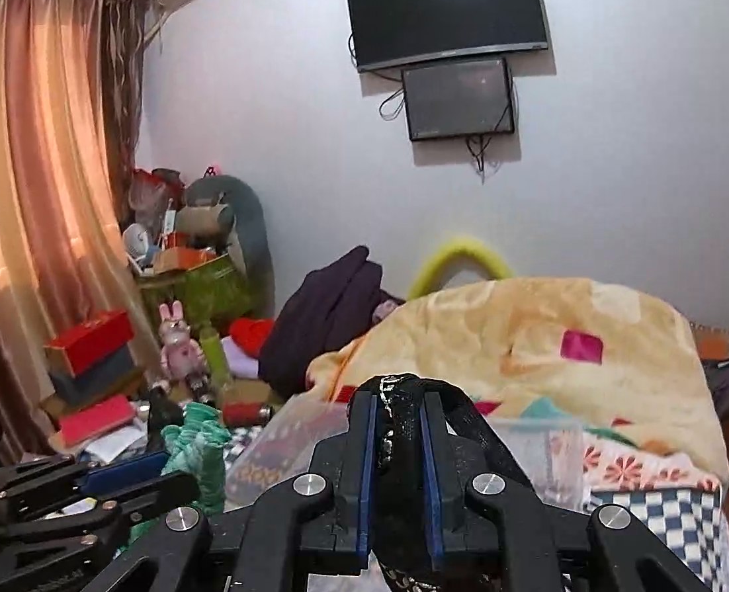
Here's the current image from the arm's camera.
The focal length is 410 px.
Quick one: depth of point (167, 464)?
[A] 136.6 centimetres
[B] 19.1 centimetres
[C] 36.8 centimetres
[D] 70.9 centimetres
[B]
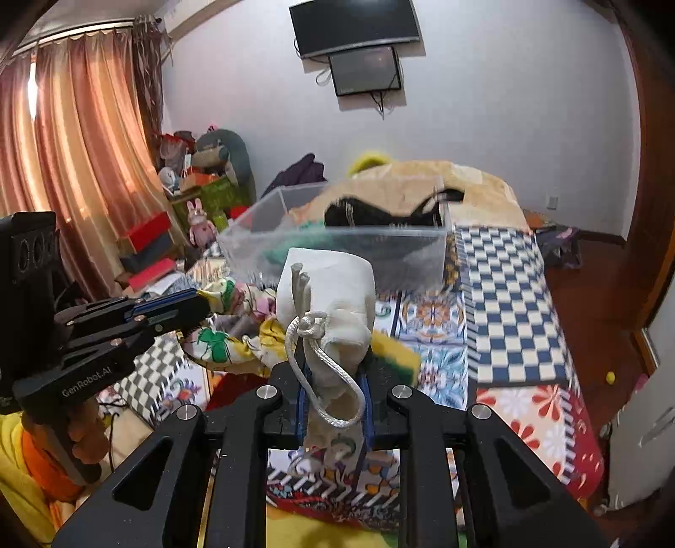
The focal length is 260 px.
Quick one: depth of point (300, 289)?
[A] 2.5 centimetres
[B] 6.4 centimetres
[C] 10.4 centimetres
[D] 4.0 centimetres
[C]
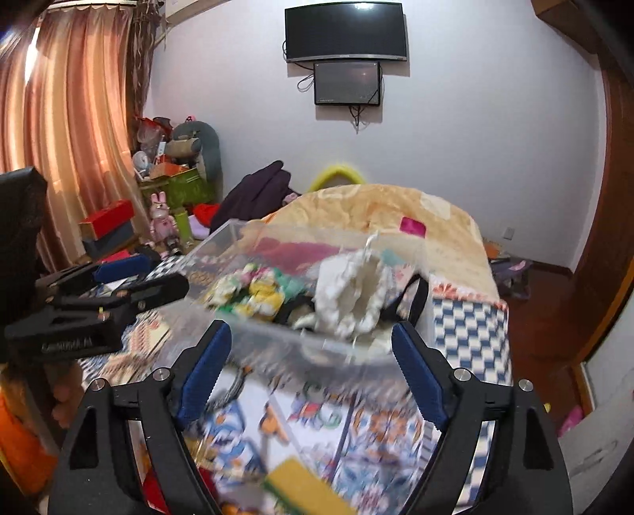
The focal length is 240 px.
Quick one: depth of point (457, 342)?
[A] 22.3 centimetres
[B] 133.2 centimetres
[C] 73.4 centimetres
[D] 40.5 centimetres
[A]
